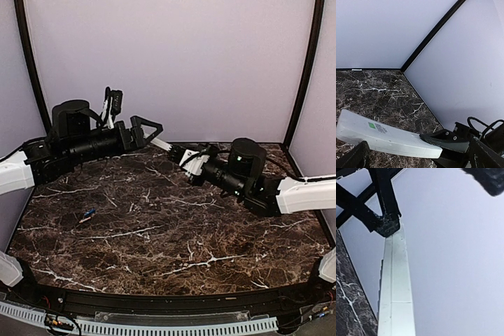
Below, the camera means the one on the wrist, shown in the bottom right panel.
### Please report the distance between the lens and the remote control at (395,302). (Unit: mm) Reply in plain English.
The depth of the remote control at (395,302) is 84 millimetres.

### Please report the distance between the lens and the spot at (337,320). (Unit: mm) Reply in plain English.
The depth of the spot at (337,320) is 460 millimetres.

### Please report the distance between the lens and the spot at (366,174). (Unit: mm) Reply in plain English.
The depth of the spot at (366,174) is 725 millimetres.

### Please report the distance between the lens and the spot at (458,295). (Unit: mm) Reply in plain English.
The depth of the spot at (458,295) is 562 millimetres.

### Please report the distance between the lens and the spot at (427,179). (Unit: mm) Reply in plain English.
The depth of the spot at (427,179) is 700 millimetres.

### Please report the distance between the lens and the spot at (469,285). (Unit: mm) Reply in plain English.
The depth of the spot at (469,285) is 556 millimetres.

